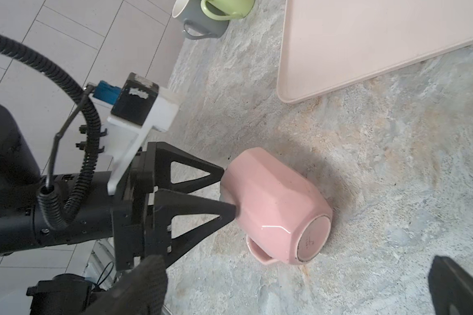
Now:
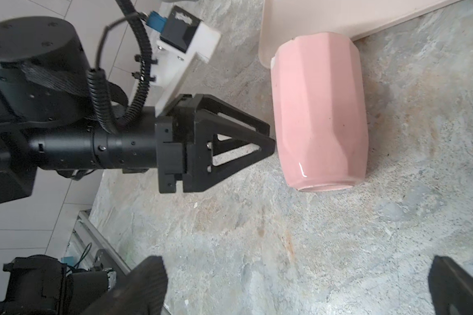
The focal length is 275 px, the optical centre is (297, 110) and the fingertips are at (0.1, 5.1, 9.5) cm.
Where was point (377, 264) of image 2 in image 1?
[386, 286]
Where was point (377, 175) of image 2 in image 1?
[385, 203]
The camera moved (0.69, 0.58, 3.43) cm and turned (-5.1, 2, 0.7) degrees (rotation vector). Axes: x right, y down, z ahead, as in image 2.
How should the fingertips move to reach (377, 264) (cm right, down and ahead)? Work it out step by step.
Match in image 1: (386, 286)
Lens distortion: small, but non-square pixels can throw off triangulation
Depth by eye ≈ 22.2 cm
Right of the camera ≈ 6.5 cm
Down from the camera ≈ 11.5 cm
Offset = (right, down, depth) - fingertips = (6.5, 11.5, 22.2) - (0.1, 5.1, 9.5) = (6.4, 6.4, 12.7) cm
If I closed now, would that point be between the fingertips? no
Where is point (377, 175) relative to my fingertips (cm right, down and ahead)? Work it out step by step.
Match in image 1: (385, 203)
Lens distortion: small
Without the rotation = (385, 203) rotated by (5.1, -2, -0.7) degrees = (373, 175)
Disparity in x = 373 - 377 = -4 px, too small to triangulate
Depth by eye ≈ 24.1 cm
Right of the camera ≈ 7.1 cm
Down from the camera ≈ 5.3 cm
Offset = (right, down, depth) - fingertips = (7.1, 5.3, 24.1) - (0.1, 5.1, 9.5) = (7.0, 0.2, 14.6) cm
If I closed now, would that point be between the fingertips? no
